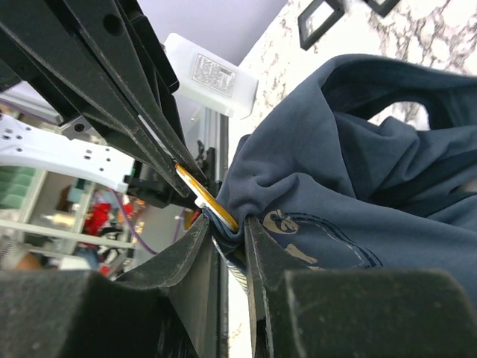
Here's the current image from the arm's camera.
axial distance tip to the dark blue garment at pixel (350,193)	1.7 centimeters
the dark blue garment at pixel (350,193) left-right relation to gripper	Right
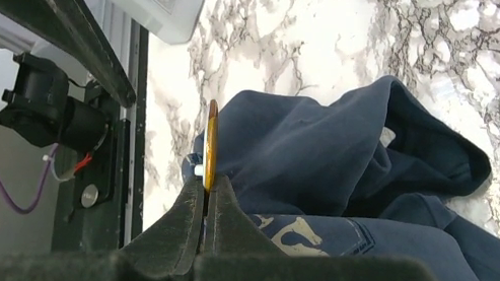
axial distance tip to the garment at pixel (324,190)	2.4 centimeters
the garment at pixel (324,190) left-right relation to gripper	Right
